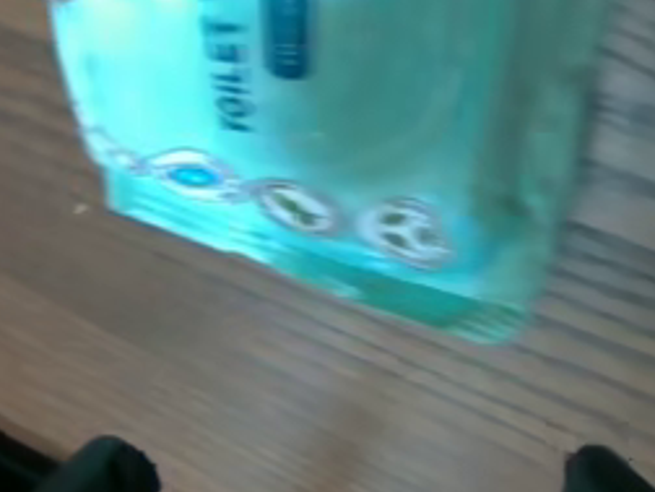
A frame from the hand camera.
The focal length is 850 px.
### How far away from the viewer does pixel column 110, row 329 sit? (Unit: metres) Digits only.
0.203

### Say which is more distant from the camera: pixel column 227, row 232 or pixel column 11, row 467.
pixel column 11, row 467

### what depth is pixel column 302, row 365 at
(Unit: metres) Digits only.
0.181

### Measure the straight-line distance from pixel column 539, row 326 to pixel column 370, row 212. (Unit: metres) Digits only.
0.050

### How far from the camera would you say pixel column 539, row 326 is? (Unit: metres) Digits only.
0.146

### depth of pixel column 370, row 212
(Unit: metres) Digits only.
0.111

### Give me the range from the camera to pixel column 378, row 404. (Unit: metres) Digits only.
0.180

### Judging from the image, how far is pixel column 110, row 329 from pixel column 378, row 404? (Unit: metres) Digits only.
0.067

